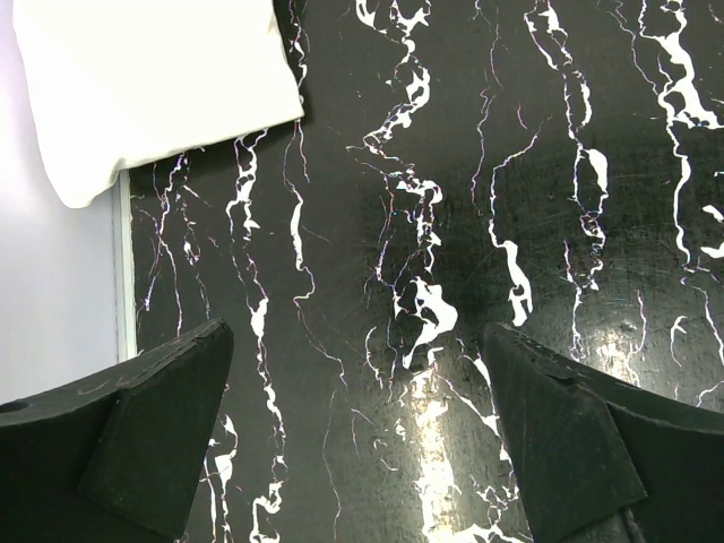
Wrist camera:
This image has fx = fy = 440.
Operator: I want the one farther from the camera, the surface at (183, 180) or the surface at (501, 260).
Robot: the surface at (183, 180)
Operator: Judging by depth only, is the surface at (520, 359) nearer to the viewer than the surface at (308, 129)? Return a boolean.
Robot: true
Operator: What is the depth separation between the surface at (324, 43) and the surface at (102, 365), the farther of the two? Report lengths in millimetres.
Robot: 58 mm
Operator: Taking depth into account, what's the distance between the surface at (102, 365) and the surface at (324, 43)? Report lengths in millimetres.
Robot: 324 mm
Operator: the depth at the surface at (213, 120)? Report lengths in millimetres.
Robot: 317 mm
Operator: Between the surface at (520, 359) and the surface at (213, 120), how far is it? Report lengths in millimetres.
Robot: 284 mm
